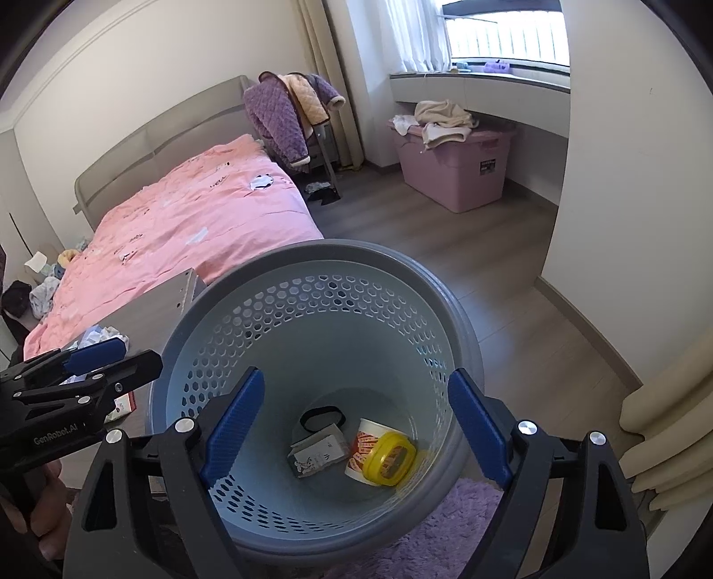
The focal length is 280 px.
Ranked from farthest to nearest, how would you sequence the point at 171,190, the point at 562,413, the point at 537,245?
the point at 171,190 > the point at 537,245 > the point at 562,413

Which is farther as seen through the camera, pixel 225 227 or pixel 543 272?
pixel 543 272

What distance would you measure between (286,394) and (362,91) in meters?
1.977

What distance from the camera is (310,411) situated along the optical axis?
1.270ft

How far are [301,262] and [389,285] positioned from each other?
0.296 ft

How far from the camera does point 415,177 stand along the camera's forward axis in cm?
156.5

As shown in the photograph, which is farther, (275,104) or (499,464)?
(275,104)

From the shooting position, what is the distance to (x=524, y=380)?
2.310ft

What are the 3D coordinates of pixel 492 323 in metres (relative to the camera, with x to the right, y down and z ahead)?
(0.475, 0.086, 0.878)

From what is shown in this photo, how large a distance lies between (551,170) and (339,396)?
157.7cm

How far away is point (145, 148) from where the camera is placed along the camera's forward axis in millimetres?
1483

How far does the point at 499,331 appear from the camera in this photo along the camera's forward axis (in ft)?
2.783

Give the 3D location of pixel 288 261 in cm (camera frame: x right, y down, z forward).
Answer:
(-6.8, -3.7, 26.1)

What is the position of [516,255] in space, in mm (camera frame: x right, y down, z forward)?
(726, -196, 1083)

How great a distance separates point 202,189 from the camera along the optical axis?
0.961 meters

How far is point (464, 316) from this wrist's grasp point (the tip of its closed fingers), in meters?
0.084

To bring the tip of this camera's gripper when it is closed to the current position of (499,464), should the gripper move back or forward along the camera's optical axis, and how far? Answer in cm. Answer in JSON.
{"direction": "back", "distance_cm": 6.8}

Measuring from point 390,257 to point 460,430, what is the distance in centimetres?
14.2

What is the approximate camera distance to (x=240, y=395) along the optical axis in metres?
0.088

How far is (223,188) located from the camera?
33.34 inches

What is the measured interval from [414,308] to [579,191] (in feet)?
2.490

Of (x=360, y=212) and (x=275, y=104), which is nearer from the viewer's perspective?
(x=275, y=104)

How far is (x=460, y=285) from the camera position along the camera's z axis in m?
1.041

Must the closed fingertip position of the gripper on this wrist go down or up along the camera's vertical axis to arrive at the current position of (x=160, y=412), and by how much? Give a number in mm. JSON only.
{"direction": "down", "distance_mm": 56}

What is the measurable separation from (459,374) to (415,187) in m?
1.747

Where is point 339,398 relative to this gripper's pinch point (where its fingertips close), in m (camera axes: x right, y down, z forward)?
(-0.028, 0.118, 0.274)

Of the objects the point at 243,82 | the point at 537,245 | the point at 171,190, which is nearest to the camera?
the point at 537,245
